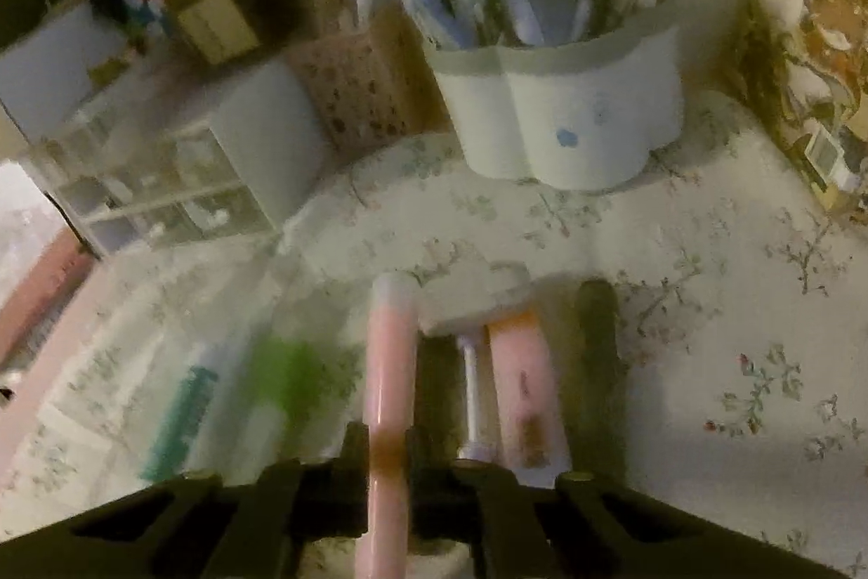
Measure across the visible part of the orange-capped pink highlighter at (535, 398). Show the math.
Real span: about 2.3 cm
Endpoints: (498, 406), (557, 395)
Span in pixels = sqrt((557 - 498)^2 + (406 - 395)^2) = 60 px
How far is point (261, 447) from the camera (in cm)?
22.3
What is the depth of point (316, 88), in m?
0.364
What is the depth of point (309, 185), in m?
0.383
